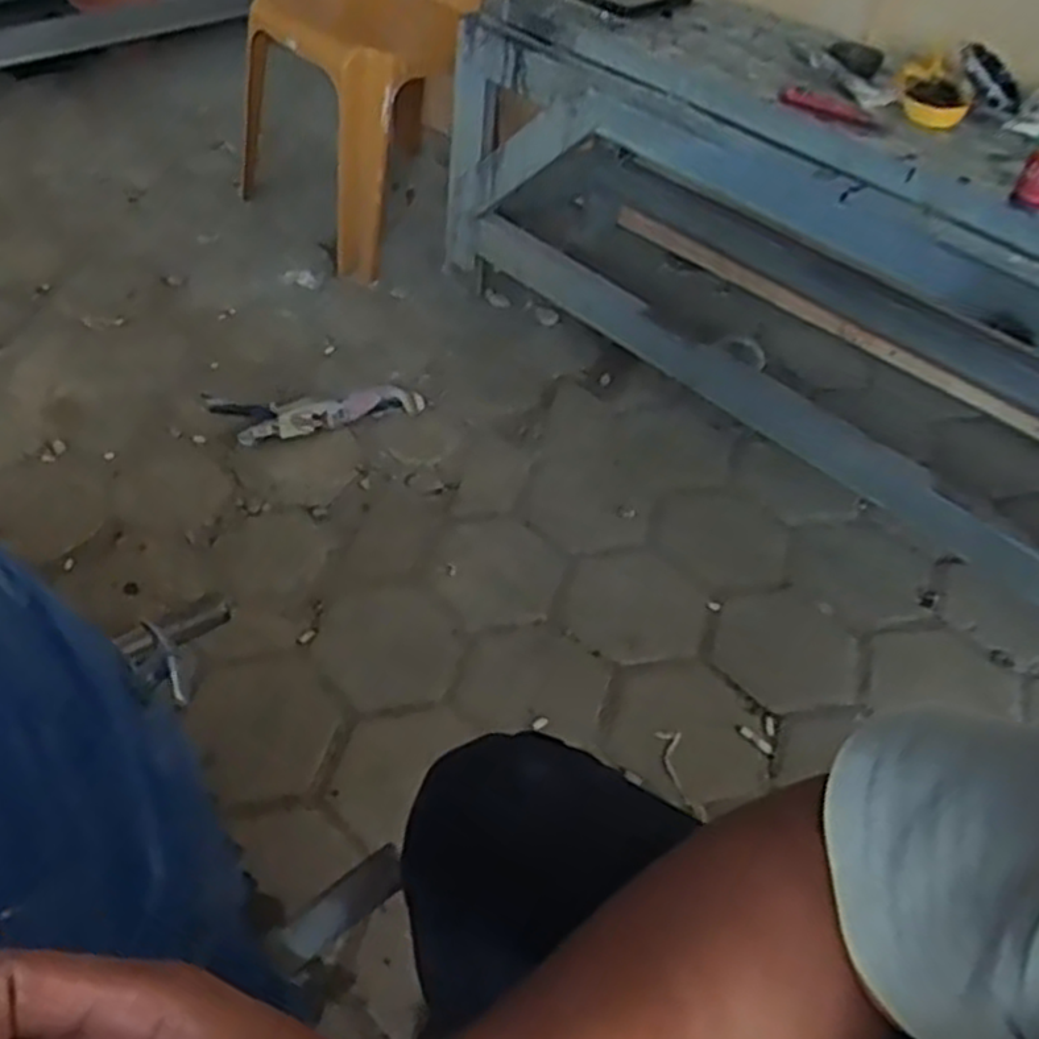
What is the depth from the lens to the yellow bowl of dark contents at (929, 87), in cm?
120.3
